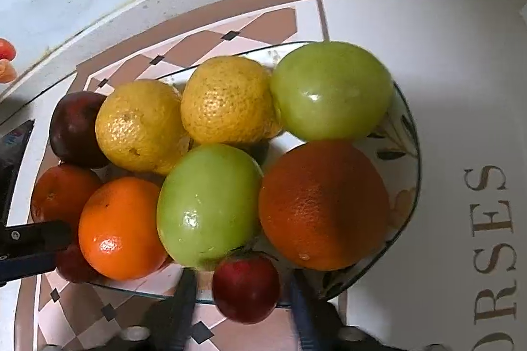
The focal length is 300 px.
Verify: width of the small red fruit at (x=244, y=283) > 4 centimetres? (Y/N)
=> N
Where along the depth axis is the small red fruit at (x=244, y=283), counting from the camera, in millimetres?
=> About 112 millimetres.
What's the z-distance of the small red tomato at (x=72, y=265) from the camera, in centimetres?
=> Depth: 17.1 centimetres.
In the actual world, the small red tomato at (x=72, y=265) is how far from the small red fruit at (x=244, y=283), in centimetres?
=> Straight line: 12.7 centimetres.
